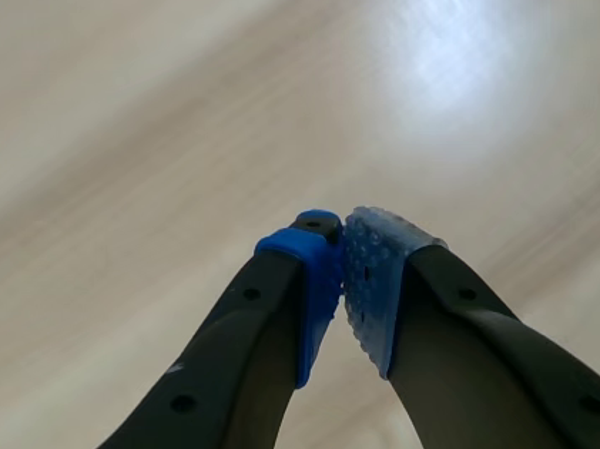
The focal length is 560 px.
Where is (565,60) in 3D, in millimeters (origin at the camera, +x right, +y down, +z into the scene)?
(101, -63, 212)

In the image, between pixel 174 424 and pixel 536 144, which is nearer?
pixel 174 424

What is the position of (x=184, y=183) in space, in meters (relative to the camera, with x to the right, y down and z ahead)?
(-0.048, -0.017, 0.234)

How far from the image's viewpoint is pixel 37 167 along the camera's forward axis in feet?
0.825

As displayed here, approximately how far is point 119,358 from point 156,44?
5.49 inches

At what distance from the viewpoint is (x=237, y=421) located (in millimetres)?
68

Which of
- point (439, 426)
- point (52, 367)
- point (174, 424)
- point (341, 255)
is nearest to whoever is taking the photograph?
point (174, 424)

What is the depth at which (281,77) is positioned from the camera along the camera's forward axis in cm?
23.6

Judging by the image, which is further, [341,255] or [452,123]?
[452,123]

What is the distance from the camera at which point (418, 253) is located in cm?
9.9

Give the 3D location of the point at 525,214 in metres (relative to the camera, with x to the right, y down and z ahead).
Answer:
(0.081, -0.004, 0.201)

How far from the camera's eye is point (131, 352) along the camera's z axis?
0.220m

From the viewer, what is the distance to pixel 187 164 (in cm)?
23.6

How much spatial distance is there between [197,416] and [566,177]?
178 mm

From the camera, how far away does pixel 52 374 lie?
225 millimetres

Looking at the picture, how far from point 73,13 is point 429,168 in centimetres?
18.9

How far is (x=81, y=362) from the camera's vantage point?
0.223 metres

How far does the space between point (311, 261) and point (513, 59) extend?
155 mm

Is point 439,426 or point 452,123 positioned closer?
point 439,426

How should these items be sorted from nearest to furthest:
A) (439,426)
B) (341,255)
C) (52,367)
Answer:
1. (439,426)
2. (341,255)
3. (52,367)

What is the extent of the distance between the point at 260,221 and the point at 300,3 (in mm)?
100

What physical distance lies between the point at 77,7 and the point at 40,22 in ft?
0.068

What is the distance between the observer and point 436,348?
91 millimetres
